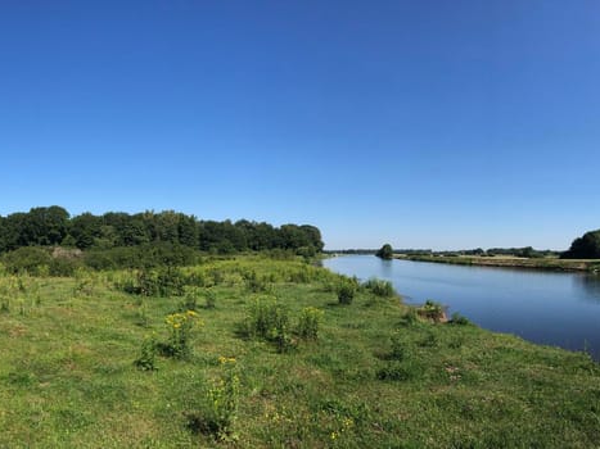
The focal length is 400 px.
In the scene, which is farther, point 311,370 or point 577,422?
point 311,370

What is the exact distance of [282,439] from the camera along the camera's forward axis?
21.4 ft

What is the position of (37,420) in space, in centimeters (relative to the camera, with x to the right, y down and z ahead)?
(-431, 321, 627)

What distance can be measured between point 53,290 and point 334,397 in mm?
16868

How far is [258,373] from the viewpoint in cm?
964

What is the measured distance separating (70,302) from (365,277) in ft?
158

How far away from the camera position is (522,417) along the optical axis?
7.79m

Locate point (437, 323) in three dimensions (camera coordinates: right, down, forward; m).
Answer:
(5.99, 4.42, 18.09)

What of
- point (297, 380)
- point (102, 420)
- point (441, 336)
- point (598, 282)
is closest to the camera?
point (102, 420)

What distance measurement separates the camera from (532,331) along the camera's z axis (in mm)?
21906

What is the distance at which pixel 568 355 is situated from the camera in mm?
13158

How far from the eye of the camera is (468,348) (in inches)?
525

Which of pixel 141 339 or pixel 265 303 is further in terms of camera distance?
pixel 265 303

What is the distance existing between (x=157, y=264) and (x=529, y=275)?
5988 cm

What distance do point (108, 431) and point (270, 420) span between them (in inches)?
107

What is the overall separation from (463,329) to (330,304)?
668 cm

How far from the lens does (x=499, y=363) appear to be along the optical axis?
11.7 m

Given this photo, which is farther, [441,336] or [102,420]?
[441,336]

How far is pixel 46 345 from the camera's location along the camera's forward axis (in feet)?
33.3

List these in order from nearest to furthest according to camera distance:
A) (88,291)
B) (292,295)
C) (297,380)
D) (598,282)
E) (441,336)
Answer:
1. (297,380)
2. (441,336)
3. (88,291)
4. (292,295)
5. (598,282)

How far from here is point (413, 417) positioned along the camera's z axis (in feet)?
24.9

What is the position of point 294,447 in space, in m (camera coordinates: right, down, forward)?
(-0.11, 3.55, 6.35)

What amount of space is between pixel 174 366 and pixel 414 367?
621 centimetres
